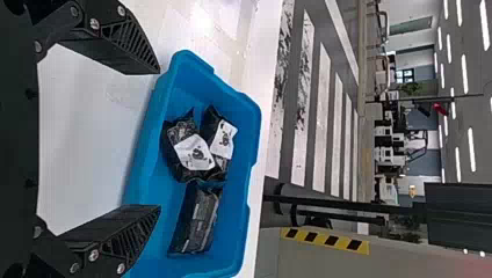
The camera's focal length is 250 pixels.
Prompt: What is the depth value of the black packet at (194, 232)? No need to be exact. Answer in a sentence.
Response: The black packet at (194, 232) sits about 0.41 meters away.

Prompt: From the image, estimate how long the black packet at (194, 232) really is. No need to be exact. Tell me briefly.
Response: 0.11 meters end to end.

